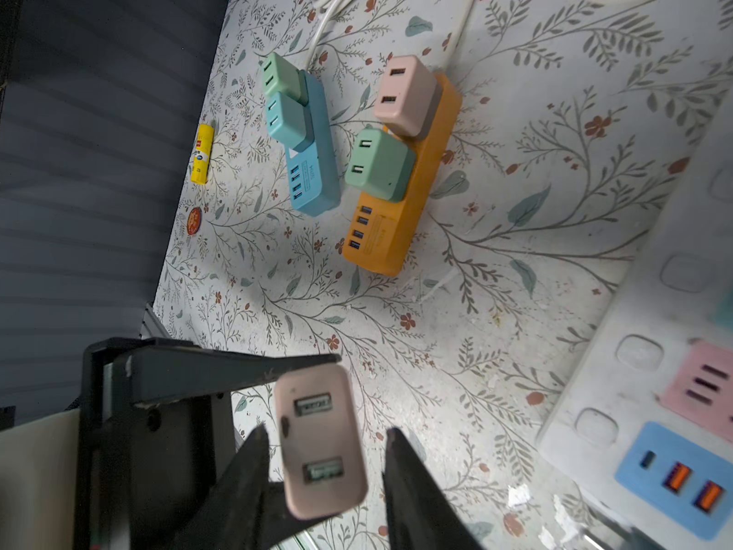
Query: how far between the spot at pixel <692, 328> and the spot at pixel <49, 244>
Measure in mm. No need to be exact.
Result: ~785 millimeters
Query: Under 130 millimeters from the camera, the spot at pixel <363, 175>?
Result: no
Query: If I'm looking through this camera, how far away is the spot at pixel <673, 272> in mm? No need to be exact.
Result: ~172 millimeters
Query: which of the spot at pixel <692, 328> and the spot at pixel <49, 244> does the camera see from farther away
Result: the spot at pixel <49, 244>
